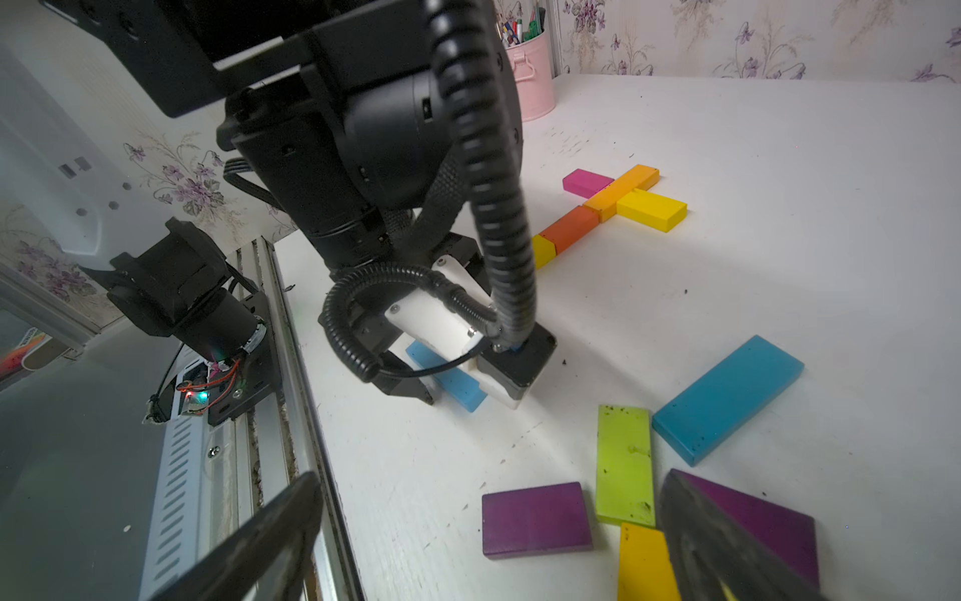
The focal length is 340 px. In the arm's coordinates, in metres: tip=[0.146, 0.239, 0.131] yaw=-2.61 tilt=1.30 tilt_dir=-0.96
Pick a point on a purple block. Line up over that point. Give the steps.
Purple block: pixel (535, 517)
Spot straight below the gripper: (553, 584)
Error right in the image: about -0.004 m
Error up in the image: about 0.025 m
Image right, in the arm's axes = (cos(yaw), sin(yaw)) = (cos(-2.61), sin(-2.61)) = (-0.862, -0.507)
Image up, in the arm's axes = (-sin(yaw), cos(yaw)) = (0.507, -0.862)
Move = error right * image right + error up * image up = -0.004 * (-0.862, -0.507) + 0.025 * (0.507, -0.862) = (0.016, -0.020) m
Goal = tip + move = (0.146, 0.239) + (0.016, -0.020) = (0.162, 0.219) m
Distance to move = sqrt(0.016^2 + (-0.020)^2) = 0.026 m
Lined up before the move (within 0.02 m)? 0.026 >= 0.02, so no
